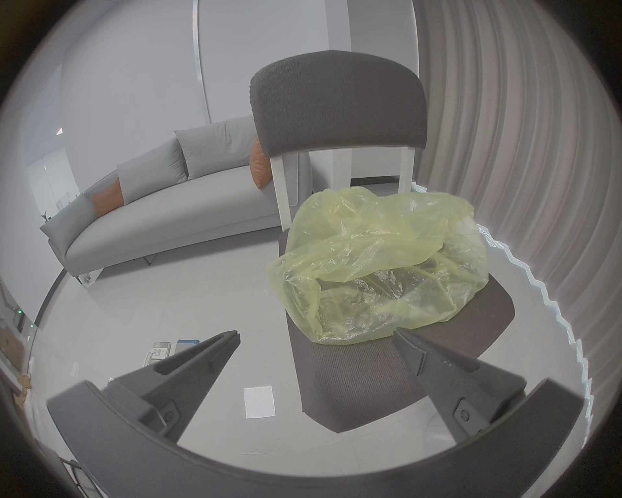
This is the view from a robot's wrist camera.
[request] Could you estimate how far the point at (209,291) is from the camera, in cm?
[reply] 79.3 cm.
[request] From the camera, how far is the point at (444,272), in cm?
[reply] About 21.3 cm from the camera.
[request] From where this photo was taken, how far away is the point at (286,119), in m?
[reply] The camera is 0.261 m from the point at (286,119).
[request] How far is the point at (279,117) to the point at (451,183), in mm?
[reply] roughly 1716 mm
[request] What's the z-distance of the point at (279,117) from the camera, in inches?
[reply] Roughly 10.1 in from the viewpoint.
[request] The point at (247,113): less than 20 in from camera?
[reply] Nope
